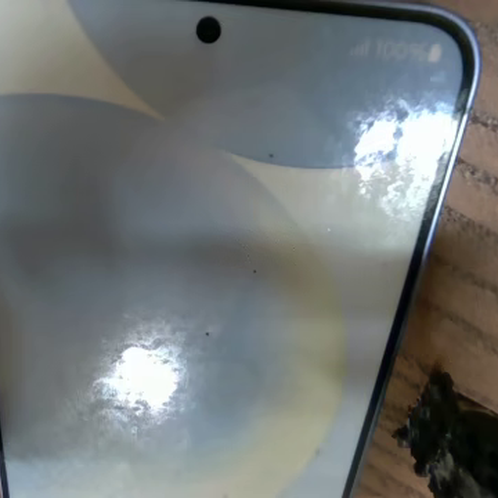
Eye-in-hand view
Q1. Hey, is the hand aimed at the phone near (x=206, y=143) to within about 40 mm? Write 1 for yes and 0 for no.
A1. 0

